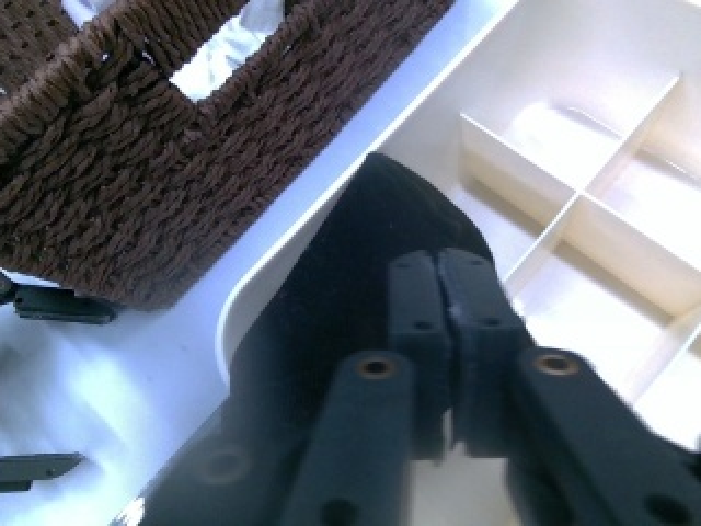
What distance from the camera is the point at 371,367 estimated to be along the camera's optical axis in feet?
0.239

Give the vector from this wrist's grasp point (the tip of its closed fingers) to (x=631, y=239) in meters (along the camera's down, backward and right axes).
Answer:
(-0.017, -0.051, 0.082)

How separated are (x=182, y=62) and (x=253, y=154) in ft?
0.191

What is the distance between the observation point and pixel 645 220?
0.649 ft

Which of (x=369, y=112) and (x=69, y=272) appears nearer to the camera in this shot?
(x=69, y=272)

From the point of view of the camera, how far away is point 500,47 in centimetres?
17.4

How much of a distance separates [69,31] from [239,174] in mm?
215

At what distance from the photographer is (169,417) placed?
0.771ft

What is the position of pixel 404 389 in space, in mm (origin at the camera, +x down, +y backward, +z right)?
(18, -66, 8)

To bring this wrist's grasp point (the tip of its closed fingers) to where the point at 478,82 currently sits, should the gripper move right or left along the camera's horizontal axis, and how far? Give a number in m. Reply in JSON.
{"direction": "right", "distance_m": 0.031}

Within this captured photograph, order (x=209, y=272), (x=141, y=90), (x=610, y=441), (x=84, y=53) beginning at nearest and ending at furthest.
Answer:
(x=610, y=441)
(x=84, y=53)
(x=141, y=90)
(x=209, y=272)

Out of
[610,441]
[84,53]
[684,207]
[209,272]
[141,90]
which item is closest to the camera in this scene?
[610,441]

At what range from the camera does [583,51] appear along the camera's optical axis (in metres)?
0.191

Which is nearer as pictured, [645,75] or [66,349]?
[645,75]

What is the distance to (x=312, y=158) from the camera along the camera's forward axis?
0.255 meters

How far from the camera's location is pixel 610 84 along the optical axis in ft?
0.641

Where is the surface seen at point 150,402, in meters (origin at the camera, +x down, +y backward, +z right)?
(0.068, -0.240, -0.097)

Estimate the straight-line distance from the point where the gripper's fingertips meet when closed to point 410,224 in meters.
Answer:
0.028

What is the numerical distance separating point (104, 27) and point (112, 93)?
0.021 meters

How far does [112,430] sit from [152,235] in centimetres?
10.2

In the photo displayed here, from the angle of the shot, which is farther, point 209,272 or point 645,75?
point 209,272

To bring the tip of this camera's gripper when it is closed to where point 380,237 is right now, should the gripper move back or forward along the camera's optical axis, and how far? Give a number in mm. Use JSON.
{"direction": "forward", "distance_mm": 21}

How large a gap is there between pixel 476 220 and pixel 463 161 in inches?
1.12

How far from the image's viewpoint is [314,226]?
0.158 metres

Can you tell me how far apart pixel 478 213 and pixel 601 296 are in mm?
66

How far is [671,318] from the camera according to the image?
18.3cm

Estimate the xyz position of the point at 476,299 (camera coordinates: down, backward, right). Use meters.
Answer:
(0.007, -0.084, 0.023)
